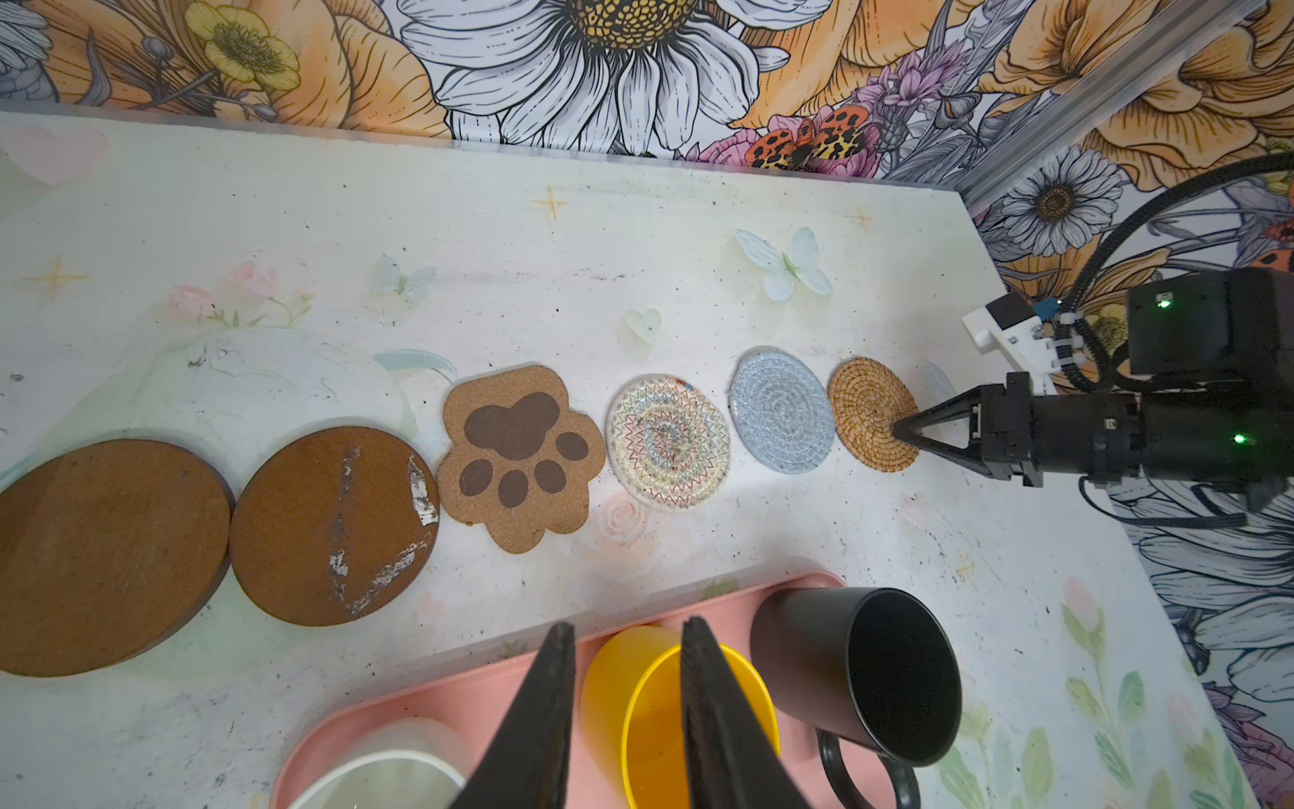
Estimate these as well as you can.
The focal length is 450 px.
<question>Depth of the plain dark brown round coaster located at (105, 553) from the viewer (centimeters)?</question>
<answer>23.8 cm.</answer>
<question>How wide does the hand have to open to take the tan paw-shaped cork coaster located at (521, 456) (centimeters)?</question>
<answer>11.5 cm.</answer>
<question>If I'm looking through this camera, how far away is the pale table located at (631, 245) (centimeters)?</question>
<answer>42.8 cm.</answer>
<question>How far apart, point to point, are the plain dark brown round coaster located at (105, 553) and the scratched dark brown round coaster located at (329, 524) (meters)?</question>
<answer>0.101 m.</answer>
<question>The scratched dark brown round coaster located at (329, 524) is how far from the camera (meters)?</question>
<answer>0.271 m.</answer>
